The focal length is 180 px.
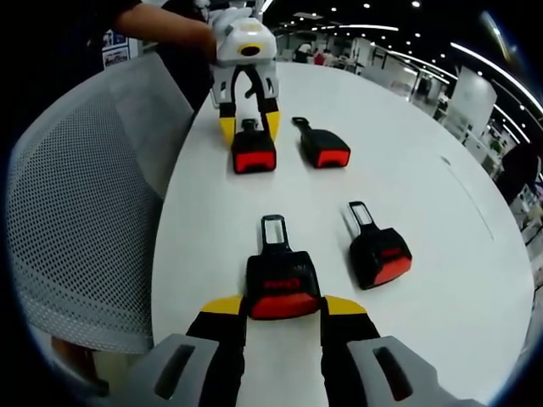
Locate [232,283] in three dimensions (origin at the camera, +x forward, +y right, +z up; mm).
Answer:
(135, -36, -60)

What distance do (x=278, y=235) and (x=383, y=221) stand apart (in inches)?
4.81

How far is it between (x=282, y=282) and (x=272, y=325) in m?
0.043

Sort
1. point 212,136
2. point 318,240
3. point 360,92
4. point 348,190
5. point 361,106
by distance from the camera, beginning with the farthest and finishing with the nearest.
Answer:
point 360,92, point 361,106, point 212,136, point 348,190, point 318,240

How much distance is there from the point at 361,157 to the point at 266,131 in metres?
0.152

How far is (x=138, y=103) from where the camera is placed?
21.3 cm

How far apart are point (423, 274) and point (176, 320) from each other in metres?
0.249

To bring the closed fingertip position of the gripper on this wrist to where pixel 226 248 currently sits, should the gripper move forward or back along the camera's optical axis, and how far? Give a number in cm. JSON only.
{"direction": "forward", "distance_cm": 2.9}

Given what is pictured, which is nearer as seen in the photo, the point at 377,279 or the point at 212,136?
the point at 377,279

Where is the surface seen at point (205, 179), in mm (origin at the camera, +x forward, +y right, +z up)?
(205, -86, 37)

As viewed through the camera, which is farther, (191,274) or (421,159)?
(421,159)

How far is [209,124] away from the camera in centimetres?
29.9

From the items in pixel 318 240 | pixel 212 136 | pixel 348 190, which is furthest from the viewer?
pixel 212 136

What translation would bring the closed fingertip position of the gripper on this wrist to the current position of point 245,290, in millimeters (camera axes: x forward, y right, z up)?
(7, -29, -3)

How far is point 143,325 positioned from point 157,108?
14.29 inches

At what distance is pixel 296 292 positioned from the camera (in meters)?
0.103

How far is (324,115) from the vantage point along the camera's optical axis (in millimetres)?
350

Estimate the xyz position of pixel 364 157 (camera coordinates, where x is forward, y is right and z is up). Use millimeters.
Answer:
(258, 142, 85)

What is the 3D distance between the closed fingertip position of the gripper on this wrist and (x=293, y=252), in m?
0.032

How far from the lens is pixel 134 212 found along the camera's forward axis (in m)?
0.160

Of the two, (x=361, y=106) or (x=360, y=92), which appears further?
(x=360, y=92)

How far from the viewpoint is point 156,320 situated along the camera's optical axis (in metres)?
0.105

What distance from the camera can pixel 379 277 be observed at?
4.71 inches

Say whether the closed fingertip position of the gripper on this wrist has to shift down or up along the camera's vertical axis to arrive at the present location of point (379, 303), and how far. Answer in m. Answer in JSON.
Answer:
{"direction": "down", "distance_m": 0.022}

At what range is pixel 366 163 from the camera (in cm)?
24.8

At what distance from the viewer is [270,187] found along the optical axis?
0.202 m

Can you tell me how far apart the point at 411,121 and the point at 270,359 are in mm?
760
